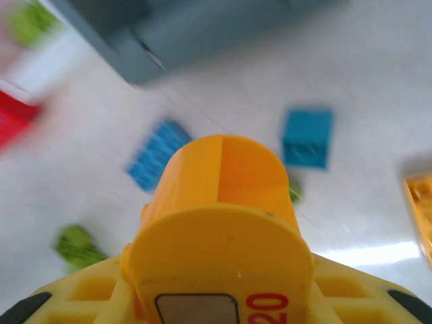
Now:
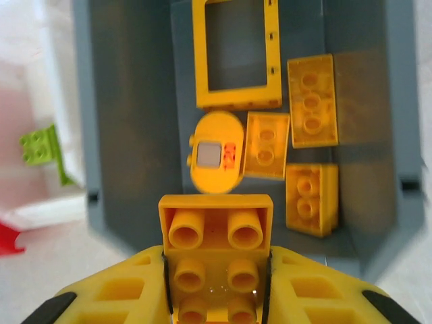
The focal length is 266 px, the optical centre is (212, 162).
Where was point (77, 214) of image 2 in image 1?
[59, 61]
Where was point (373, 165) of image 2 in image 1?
out of view
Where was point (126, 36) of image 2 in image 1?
out of view
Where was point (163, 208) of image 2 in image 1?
moved
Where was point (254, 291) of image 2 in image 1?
on the gripper
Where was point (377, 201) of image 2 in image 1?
out of view
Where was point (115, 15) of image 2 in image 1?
out of view
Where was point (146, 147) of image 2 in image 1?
out of view
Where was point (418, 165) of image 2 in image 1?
out of view
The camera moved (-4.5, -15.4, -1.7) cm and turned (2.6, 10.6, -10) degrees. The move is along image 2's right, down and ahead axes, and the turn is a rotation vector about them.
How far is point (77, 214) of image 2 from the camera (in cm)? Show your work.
Same point in image 1: (59, 61)
Lens distortion: small
With the camera's turn undone = (59, 61) rotated by (-2.6, -10.6, 10) degrees = (12, 30)
Disparity in y = 30 - 214 = -184 px
Pixels from centre = 30 - 162 = -132 px
Depth = (focal length * move down - pixels from centre * move ahead) / disparity = (266 * (-15.4) - (-132) * (-1.7)) / (-184) = (-4096.4 - 224.4) / (-184) = -4320.8 / (-184) = 23.5 cm
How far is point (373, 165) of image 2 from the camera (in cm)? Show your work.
Same point in image 1: out of view, so can't triangulate
Estimated depth: about 12.8 cm
